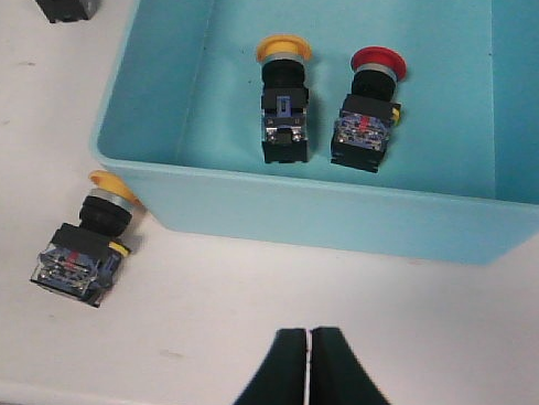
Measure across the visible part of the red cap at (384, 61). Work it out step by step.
Real size ≈ 3.7 cm
Opposite edges: (354, 55), (406, 66)
Apparent size = √((406 − 354)² + (66 − 55)²) = 53 px
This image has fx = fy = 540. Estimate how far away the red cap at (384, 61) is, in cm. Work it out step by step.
Distance = focal length × real size ÷ apparent size = 540 × 3.7 ÷ 53 = 37.7 cm
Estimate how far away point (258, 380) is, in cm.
9.0
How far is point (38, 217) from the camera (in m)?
0.361
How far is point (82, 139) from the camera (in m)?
0.385
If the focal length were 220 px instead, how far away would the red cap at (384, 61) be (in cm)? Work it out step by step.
Distance = focal length × real size ÷ apparent size = 220 × 3.7 ÷ 53 = 15.4 cm
